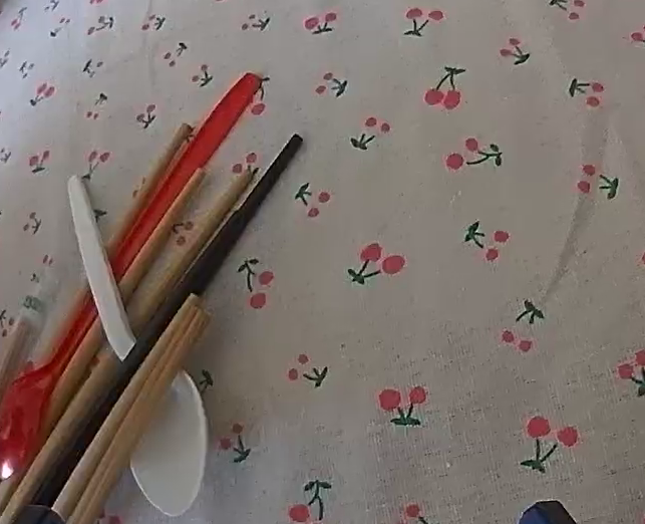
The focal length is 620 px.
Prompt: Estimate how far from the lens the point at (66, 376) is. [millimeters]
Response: 217 mm.

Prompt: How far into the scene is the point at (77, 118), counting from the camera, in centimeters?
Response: 27.8 cm.

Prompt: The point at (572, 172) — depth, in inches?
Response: 6.9 in.

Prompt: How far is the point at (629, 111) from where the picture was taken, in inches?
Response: 6.9 in.

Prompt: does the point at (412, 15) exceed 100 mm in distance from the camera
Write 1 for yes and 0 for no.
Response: 1

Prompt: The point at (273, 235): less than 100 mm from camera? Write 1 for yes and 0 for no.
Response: 0

